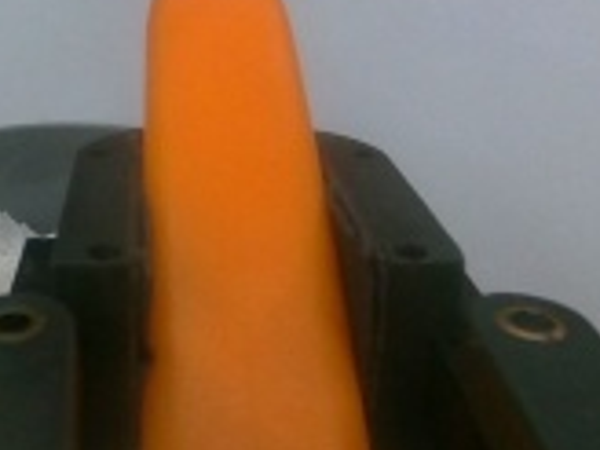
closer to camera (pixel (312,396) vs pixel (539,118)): pixel (312,396)
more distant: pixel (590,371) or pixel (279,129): pixel (279,129)
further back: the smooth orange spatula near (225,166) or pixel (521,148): pixel (521,148)
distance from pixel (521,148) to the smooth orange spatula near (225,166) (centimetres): 18.3
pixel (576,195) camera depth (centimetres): 24.9
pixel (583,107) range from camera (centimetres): 27.3
